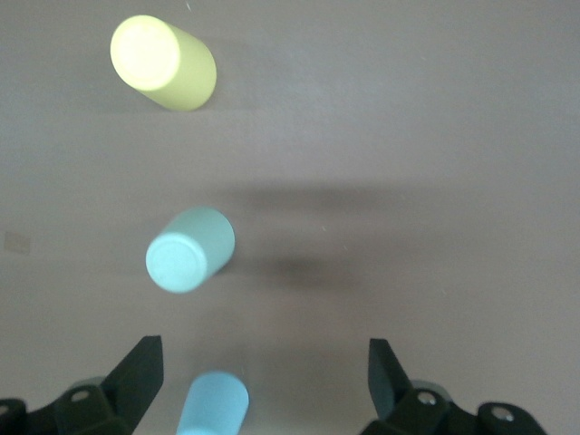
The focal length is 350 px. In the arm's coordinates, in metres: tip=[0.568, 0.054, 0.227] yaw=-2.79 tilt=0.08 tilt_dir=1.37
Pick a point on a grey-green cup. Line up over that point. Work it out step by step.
Grey-green cup: at (188, 249)
Going straight down, the gripper lands at: (289, 234)
Gap right in the picture ≈ -0.082 m
Gap up in the picture ≈ 0.010 m (as if seen from straight overhead; perspective puts the point's pixel below the landing spot)
Picture right, in the arm's axes = (cos(yaw), sin(yaw)) = (cos(-2.79), sin(-2.79)) = (-0.939, -0.344)
Picture up, in the arm's axes = (-sin(yaw), cos(yaw)) = (0.344, -0.939)
Move = gap right · picture right + gap up · picture up = -0.082 · (-0.939, -0.344) + 0.010 · (0.344, -0.939) = (0.080, 0.019) m
New position = tip + move = (0.568, 0.054) + (0.080, 0.019) = (0.648, 0.073) m
Distance to move = √(0.080² + 0.019²) = 0.082 m
Already lined up (within 0.02 m)? 0.082 ≥ 0.02, so no
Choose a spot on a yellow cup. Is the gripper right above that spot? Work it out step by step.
Yellow cup: at (163, 63)
Going straight down, the gripper lands at: (289, 234)
Gap right in the picture ≈ -0.094 m
Gap up in the picture ≈ 0.160 m
Picture right, in the arm's axes = (cos(yaw), sin(yaw)) = (cos(-2.79), sin(-2.79)) = (-0.939, -0.344)
Picture up, in the arm's axes = (-sin(yaw), cos(yaw)) = (0.344, -0.939)
Move = gap right · picture right + gap up · picture up = -0.094 · (-0.939, -0.344) + 0.160 · (0.344, -0.939) = (0.143, -0.118) m
New position = tip + move = (0.568, 0.054) + (0.143, -0.118) = (0.711, -0.064) m
Distance to move = √(0.143² + (-0.118)²) = 0.185 m
Lined up (within 0.02 m)? 0.185 ≥ 0.02, so no
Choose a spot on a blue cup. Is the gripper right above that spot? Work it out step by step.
Blue cup: at (213, 405)
Going straight down, the gripper lands at: (289, 234)
Gap right in the picture ≈ -0.085 m
Gap up in the picture ≈ -0.186 m
Picture right, in the arm's axes = (cos(yaw), sin(yaw)) = (cos(-2.79), sin(-2.79)) = (-0.939, -0.344)
Picture up, in the arm's axes = (-sin(yaw), cos(yaw)) = (0.344, -0.939)
Move = gap right · picture right + gap up · picture up = -0.085 · (-0.939, -0.344) + (-0.186) · (0.344, -0.939) = (0.016, 0.204) m
New position = tip + move = (0.568, 0.054) + (0.016, 0.204) = (0.584, 0.258) m
Distance to move = √(0.016² + 0.204²) = 0.205 m
Lined up (within 0.02 m)? 0.205 ≥ 0.02, so no
